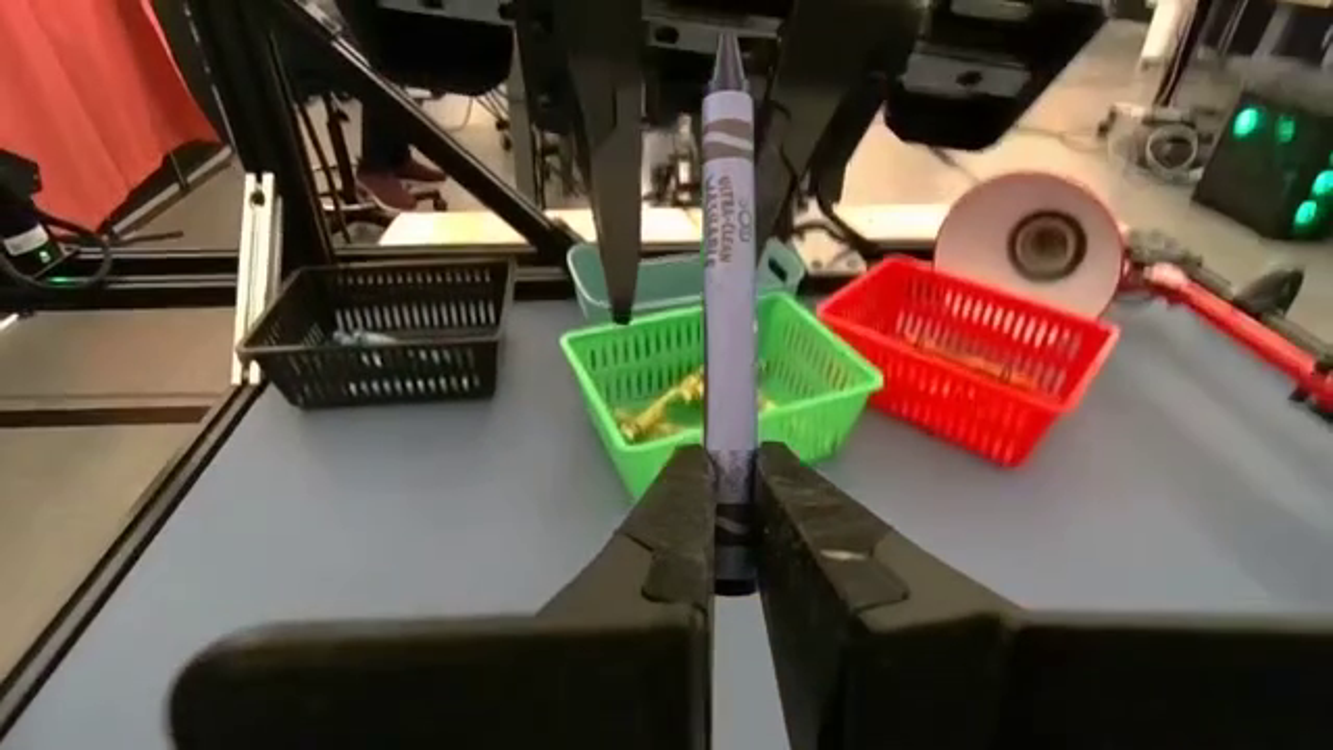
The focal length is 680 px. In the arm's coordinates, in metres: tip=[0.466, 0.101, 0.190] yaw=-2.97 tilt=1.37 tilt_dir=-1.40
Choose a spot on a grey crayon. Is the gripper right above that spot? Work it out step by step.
Grey crayon: at (721, 313)
Going straight down, the gripper lands at: (731, 486)
Gap right in the picture ≈ -0.002 m
Gap up in the picture ≈ 0.013 m
Picture right, in the arm's axes = (cos(yaw), sin(yaw)) = (cos(-2.97), sin(-2.97)) = (-0.985, -0.171)
Picture up, in the arm's axes = (-sin(yaw), cos(yaw)) = (0.171, -0.985)
Move = gap right · picture right + gap up · picture up = -0.002 · (-0.985, -0.171) + 0.013 · (0.171, -0.985) = (0.004, -0.012) m
Goal = tip + move = (0.466, 0.101) + (0.004, -0.012) = (0.470, 0.089) m
Distance to move = √(0.004² + (-0.012)²) = 0.013 m
Lined up (within 0.02 m)? 0.013 < 0.02, so yes
